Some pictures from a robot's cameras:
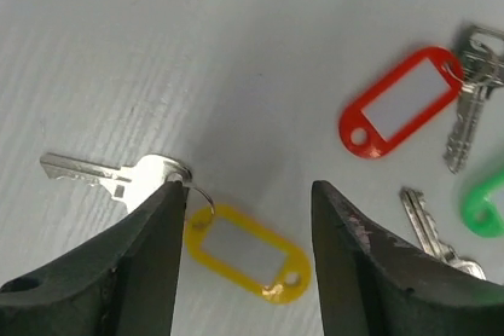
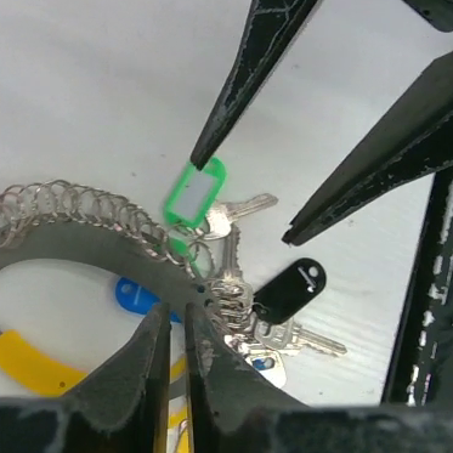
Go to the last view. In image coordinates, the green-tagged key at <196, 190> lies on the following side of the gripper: right.
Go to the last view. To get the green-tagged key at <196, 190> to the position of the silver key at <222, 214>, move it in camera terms 0.6 inches right, 0.5 inches down and 0.0 inches forward.
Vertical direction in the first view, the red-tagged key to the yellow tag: down.
